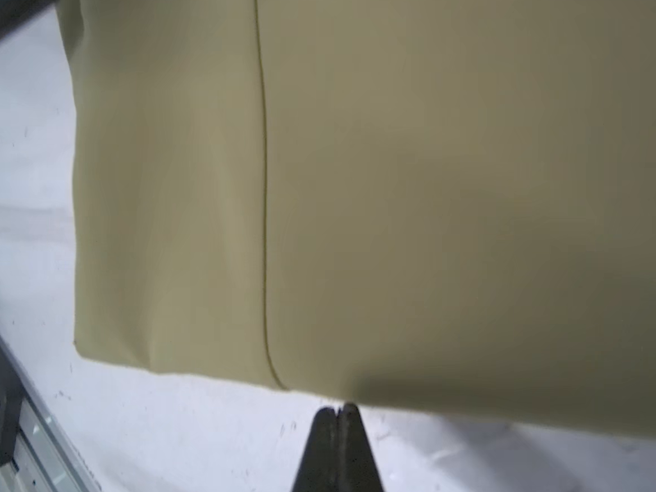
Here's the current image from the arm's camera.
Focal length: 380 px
The distance from the camera to pixel (294, 70) is 109 millimetres.
The distance between the lens and pixel (646, 253) is 76 millimetres.
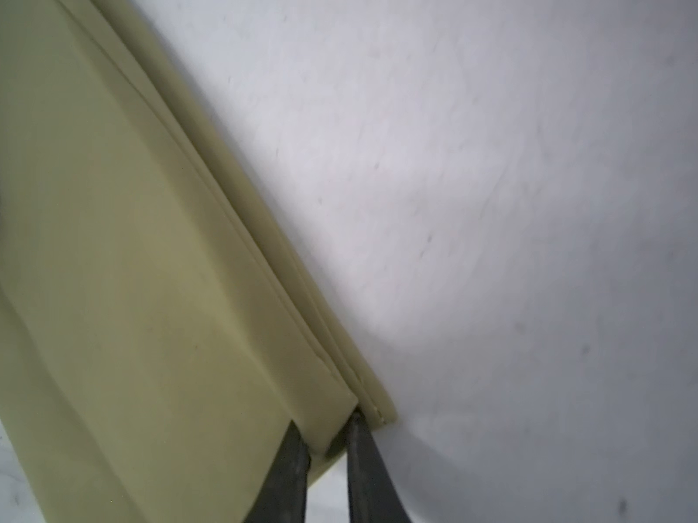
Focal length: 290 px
The distance from the camera to pixel (210, 130) is 106 millimetres.
The distance between the lens and pixel (564, 450) is 82 millimetres.
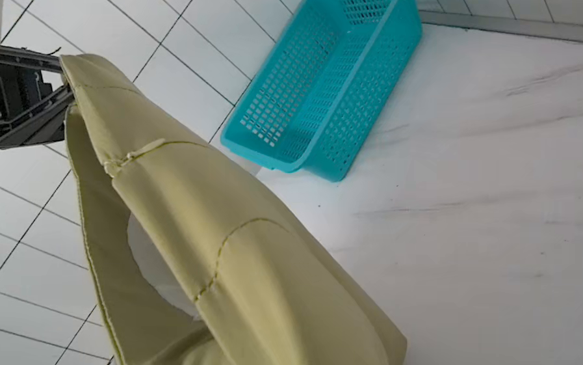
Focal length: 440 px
The distance from the camera to pixel (227, 15) is 746 millimetres.
The distance between the lens and pixel (41, 301) is 773 millimetres.
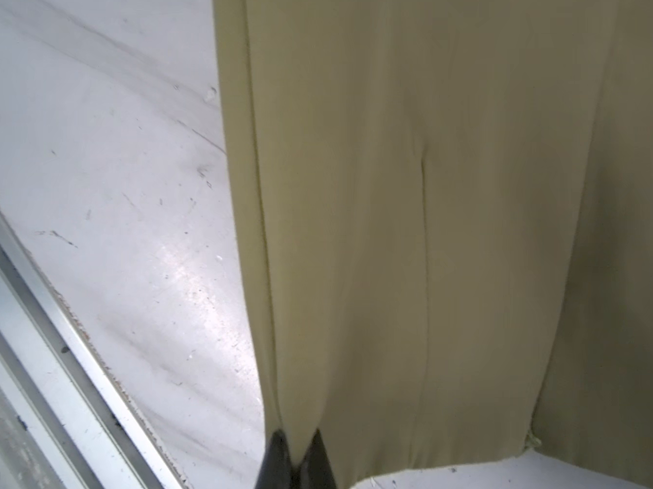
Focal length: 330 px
The distance from the camera to pixel (222, 477) is 167 millimetres.
The distance between the lens and pixel (94, 127) is 174 millimetres.
